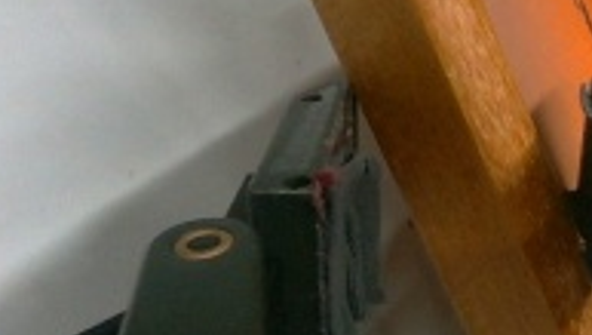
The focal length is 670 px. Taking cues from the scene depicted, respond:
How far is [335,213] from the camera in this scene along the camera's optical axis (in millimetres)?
78

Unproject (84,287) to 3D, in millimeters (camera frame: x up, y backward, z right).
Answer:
(-21, -127, -36)

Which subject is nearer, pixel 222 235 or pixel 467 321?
pixel 222 235

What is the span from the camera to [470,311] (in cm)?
9.7

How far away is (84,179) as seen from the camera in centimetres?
13.7

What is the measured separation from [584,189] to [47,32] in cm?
11.6

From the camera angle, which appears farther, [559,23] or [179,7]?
[179,7]

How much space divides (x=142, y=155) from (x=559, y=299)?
88 mm

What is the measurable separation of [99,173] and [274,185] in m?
0.07

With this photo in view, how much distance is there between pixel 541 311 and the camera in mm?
89

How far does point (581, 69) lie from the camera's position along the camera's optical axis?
0.11 meters

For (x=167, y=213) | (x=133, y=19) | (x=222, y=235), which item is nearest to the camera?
(x=222, y=235)

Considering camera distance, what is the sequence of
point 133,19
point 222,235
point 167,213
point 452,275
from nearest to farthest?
point 222,235 < point 452,275 < point 167,213 < point 133,19

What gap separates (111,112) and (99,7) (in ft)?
0.09

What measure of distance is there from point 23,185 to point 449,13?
0.292 ft

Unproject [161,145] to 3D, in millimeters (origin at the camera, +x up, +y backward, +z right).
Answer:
(5, -145, -27)

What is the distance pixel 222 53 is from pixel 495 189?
0.305 feet

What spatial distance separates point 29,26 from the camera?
0.494ft

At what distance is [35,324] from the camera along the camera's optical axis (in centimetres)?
12.2

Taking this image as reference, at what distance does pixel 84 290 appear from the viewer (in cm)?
12.7

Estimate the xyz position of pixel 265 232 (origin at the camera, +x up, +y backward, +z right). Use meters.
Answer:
(-0.007, -0.077, -0.003)

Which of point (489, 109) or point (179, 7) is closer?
point (489, 109)

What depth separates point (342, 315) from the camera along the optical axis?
0.08 m
